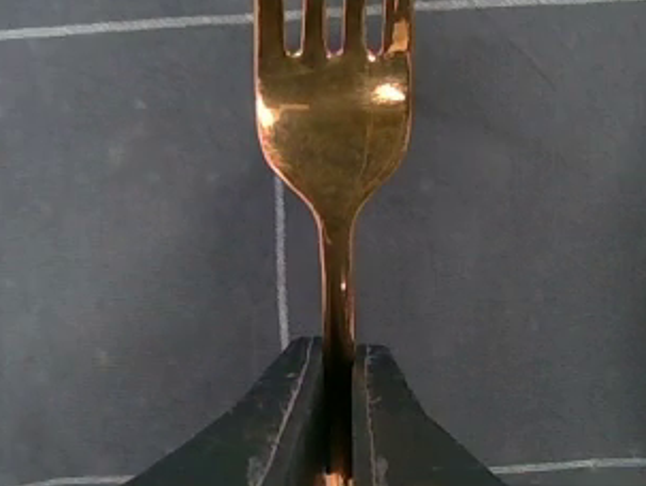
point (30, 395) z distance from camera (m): 0.168
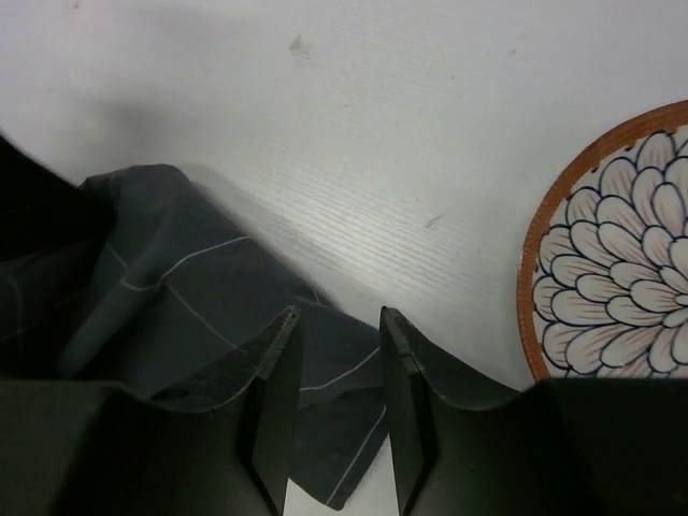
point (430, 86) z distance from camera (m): 0.270
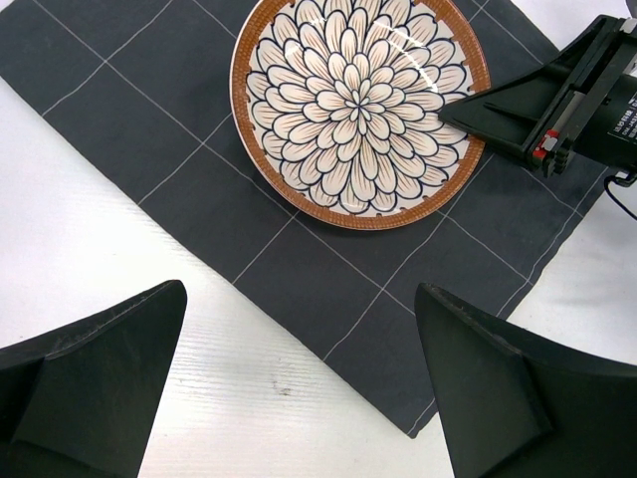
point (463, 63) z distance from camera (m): 0.316
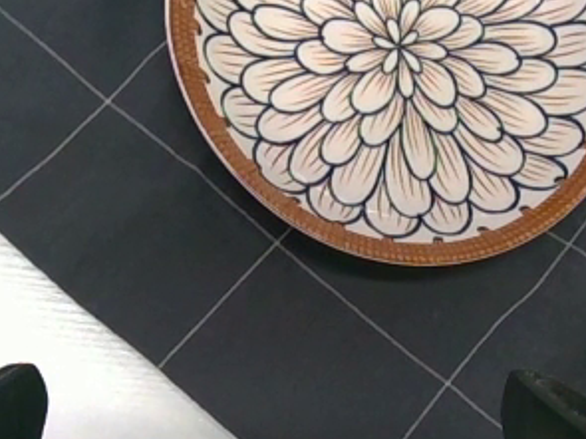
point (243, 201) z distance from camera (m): 0.339
